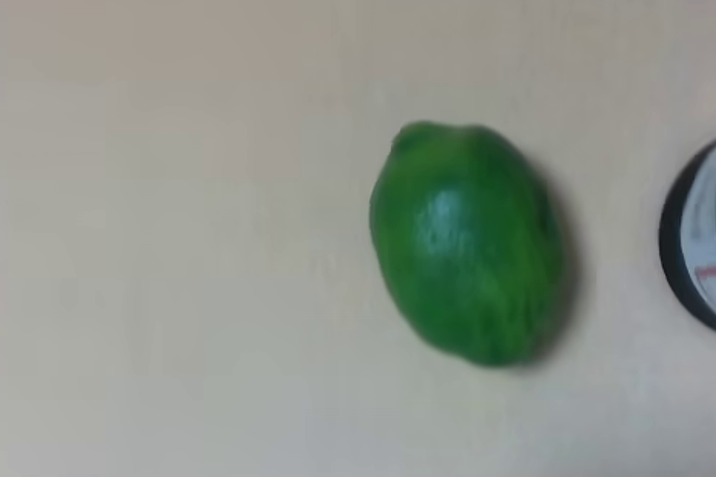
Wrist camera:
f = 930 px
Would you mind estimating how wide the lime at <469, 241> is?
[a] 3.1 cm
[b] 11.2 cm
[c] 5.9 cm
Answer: [c] 5.9 cm
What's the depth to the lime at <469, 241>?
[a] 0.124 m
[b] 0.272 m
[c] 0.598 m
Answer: [b] 0.272 m
